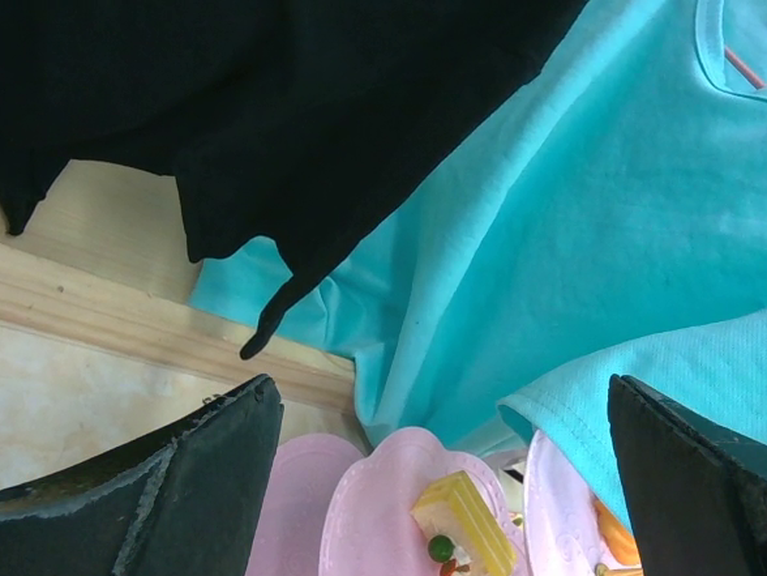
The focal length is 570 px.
Prompt: For the black garment at (x=296, y=103), the stationary target, which direction must the teal shirt at (x=695, y=234) be moved horizontally in the image?
Response: Left.

Prompt: The teal shirt at (x=695, y=234) remains still. In the picture, must the black garment at (x=296, y=103) travel down or up to get to it?
Response: Down.

